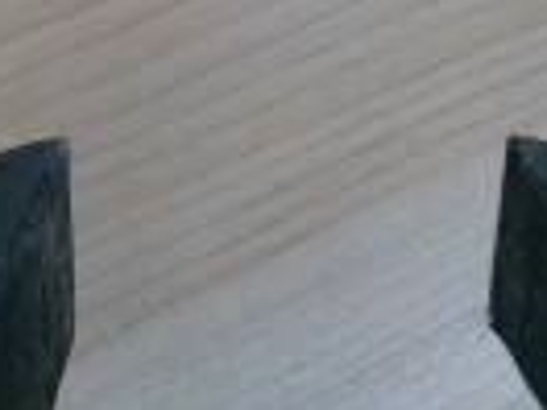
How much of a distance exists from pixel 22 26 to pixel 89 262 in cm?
6.2

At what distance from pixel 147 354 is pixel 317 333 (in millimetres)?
30

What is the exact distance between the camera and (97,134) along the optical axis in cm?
18.0

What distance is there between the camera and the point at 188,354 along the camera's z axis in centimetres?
15.7

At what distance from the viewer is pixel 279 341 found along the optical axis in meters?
0.158

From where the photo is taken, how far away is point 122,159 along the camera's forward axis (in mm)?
177

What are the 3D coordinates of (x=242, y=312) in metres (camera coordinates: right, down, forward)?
(-0.006, 0.019, 0.161)

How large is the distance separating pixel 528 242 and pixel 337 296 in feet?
0.221

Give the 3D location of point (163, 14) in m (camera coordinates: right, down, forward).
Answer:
(-0.025, -0.042, 0.197)

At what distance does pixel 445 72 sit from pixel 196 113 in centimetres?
5.3

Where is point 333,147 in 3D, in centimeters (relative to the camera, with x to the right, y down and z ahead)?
(1.1, -1.2, 18.0)

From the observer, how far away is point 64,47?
192 mm

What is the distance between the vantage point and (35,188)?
0.091 meters

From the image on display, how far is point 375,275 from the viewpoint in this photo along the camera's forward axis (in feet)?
0.543

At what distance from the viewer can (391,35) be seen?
0.195 meters

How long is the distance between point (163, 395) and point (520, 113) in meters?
0.091

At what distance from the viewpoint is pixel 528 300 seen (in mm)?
100

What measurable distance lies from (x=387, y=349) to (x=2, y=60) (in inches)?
3.98
